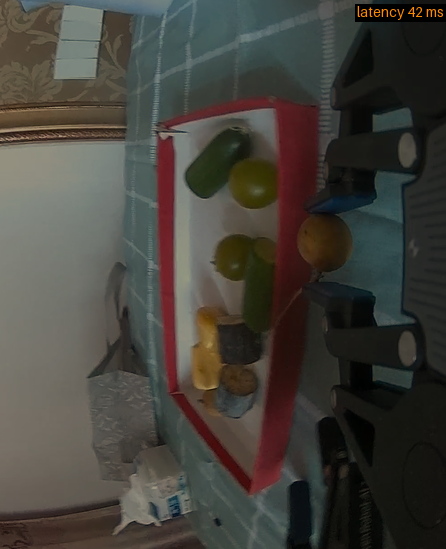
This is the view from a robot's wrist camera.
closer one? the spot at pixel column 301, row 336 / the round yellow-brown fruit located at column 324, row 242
round yellow-brown fruit located at column 324, row 242

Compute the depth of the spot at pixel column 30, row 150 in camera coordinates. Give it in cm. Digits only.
63.5

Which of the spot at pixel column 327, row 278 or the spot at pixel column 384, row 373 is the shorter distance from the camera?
spot at pixel column 384, row 373

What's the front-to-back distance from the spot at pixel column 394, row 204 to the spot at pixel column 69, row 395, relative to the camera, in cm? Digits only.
71.1

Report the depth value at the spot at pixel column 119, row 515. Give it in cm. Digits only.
101.6

